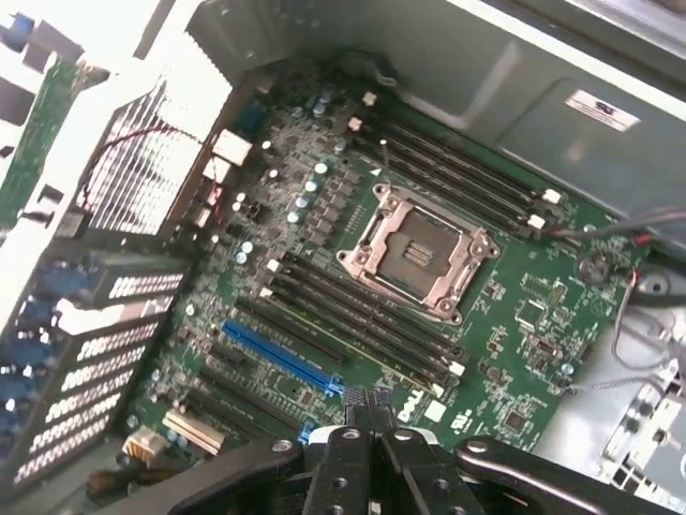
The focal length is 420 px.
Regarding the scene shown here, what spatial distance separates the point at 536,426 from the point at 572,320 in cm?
8.2

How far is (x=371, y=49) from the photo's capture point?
27.0 centimetres

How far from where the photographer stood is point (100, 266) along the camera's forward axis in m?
0.217

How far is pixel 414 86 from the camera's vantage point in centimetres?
28.9

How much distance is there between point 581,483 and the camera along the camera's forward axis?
0.082 m

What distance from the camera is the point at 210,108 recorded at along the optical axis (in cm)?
27.1

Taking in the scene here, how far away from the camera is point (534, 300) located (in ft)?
1.001

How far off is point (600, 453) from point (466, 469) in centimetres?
29.7

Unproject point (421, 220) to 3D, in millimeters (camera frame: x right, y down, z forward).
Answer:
(58, -31, 308)

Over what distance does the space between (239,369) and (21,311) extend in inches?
6.00

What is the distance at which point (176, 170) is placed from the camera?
0.270m

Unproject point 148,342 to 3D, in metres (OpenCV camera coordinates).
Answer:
(-0.145, 0.060, 0.315)

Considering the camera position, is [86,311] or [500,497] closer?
[500,497]

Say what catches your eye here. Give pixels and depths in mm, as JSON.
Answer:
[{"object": "empty processor socket", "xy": [414, 252], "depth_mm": 309}, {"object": "motherboard", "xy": [515, 323], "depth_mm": 306}]

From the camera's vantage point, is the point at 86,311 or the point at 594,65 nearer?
the point at 594,65

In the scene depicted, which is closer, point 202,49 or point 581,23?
point 581,23

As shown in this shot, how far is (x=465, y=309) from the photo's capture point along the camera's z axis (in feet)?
1.013

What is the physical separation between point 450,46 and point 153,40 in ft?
0.475
